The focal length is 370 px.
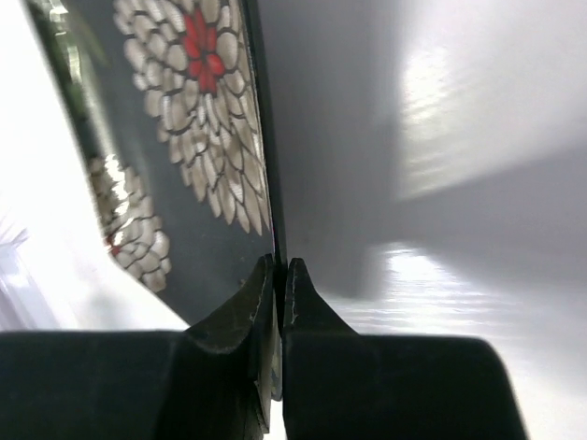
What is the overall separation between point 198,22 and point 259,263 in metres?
0.100

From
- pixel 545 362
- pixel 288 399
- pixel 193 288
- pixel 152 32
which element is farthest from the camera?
pixel 193 288

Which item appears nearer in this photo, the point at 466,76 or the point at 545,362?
the point at 466,76

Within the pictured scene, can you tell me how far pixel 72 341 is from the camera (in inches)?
1.31

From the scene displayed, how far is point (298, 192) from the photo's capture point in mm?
160

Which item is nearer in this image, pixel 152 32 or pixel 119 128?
pixel 152 32

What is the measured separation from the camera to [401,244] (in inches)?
5.51

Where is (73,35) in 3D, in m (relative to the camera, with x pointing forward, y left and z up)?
(0.195, 0.118, 0.099)

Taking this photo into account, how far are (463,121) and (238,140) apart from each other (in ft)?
0.301

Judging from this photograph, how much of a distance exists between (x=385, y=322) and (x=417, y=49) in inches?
4.37

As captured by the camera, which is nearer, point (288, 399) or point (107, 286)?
point (288, 399)

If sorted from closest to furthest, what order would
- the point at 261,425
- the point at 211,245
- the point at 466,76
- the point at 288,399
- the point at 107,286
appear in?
the point at 288,399 < the point at 261,425 < the point at 466,76 < the point at 211,245 < the point at 107,286

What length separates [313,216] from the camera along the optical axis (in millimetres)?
161

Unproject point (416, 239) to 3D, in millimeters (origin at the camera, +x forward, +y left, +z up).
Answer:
(135, -46, -7)

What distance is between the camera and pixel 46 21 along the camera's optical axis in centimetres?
20.2

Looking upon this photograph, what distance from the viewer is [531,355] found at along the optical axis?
0.413 ft

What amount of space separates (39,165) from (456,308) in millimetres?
391

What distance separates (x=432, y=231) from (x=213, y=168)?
0.350ft

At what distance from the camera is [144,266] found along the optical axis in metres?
0.249

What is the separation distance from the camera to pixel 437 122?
11.3 centimetres

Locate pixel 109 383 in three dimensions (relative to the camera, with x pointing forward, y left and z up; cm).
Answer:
(3.1, 1.5, -1.4)

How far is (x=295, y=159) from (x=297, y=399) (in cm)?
13.0

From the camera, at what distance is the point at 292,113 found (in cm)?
14.5
